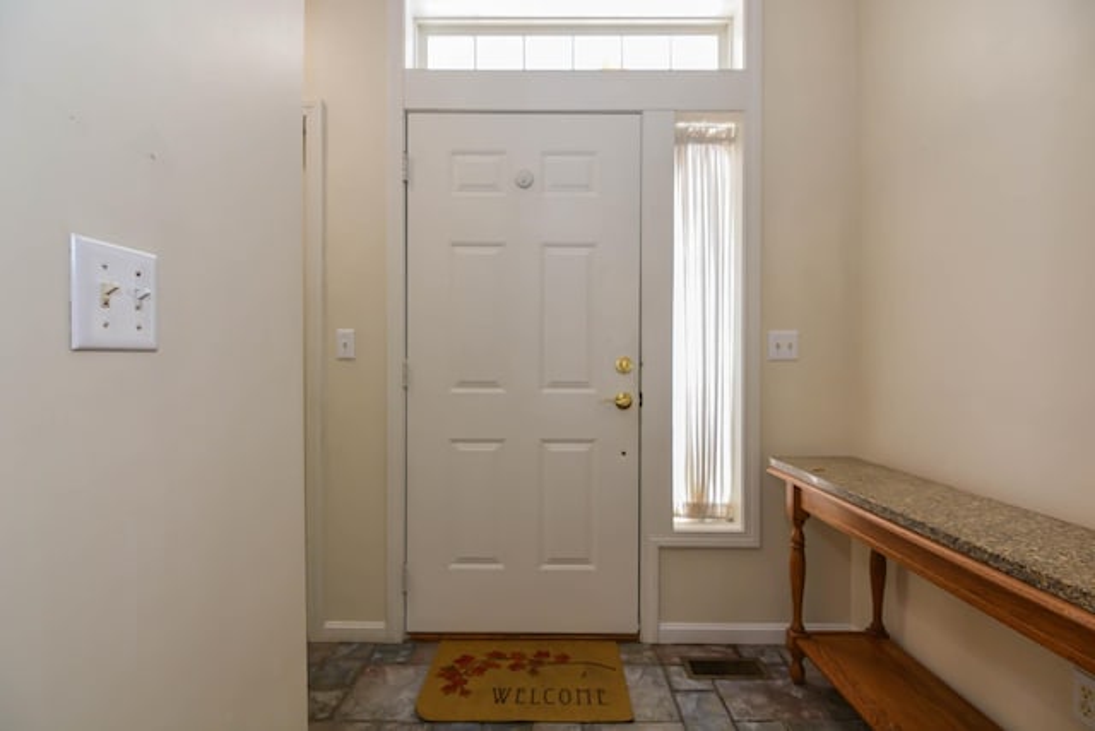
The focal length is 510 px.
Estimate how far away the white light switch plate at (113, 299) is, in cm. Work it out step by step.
Edges: (111, 243), (111, 350)
Real span ≈ 13.1 cm
Span in pixels = 350 − 243 = 107 px
Distance = focal length × real span / span in pixels = 510 × 13.1 / 107 = 62.4 cm
